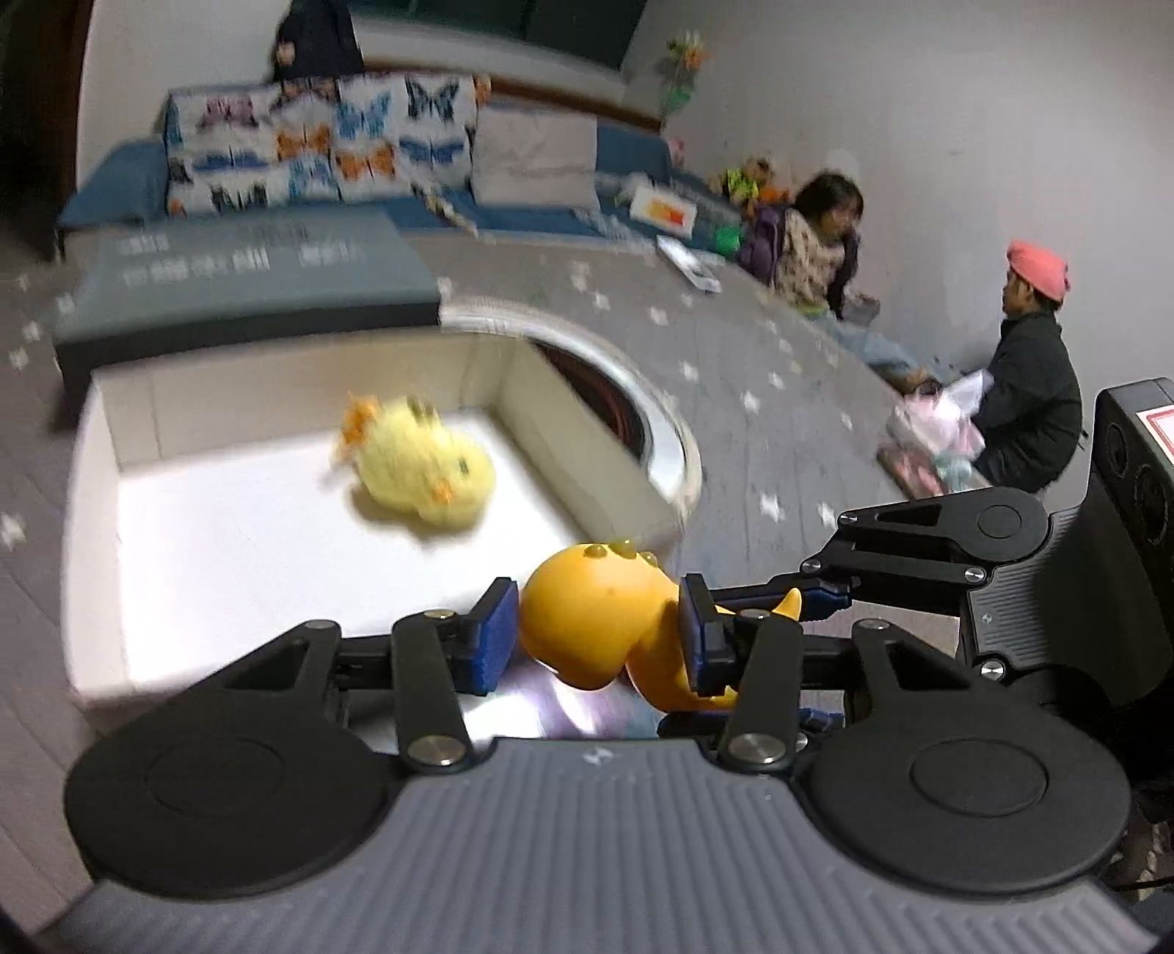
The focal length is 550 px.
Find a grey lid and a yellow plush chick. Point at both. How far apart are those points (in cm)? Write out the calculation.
Grey lid: pixel (243, 287), depth ~ 29.1 cm
Yellow plush chick: pixel (417, 461), depth ~ 26.4 cm
Gap in the image plane ~ 18.4 cm
Depth gap = 29.1 - 26.4 = 2.7 cm
Total distance = sqrt(gap in the image plane**2 + depth gap**2) = sqrt(18.4**2 + 2.7**2) = 18.6 cm
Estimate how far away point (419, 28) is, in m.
1.828
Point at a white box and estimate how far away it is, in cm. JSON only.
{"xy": [219, 543], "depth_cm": 23.0}
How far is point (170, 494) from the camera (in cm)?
23.6
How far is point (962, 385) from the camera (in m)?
0.554
